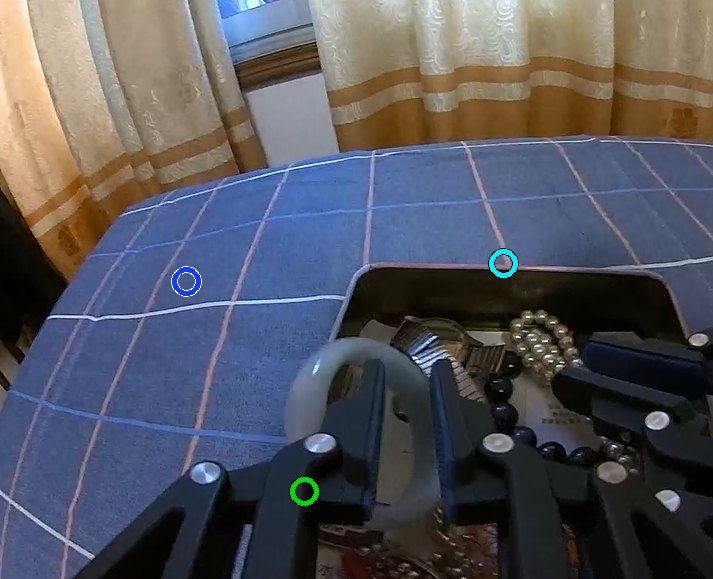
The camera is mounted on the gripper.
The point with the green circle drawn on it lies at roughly 2.6 inches from the camera.
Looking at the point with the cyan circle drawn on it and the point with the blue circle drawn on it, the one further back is the point with the blue circle drawn on it.
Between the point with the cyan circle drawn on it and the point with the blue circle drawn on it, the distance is 9.2 inches.
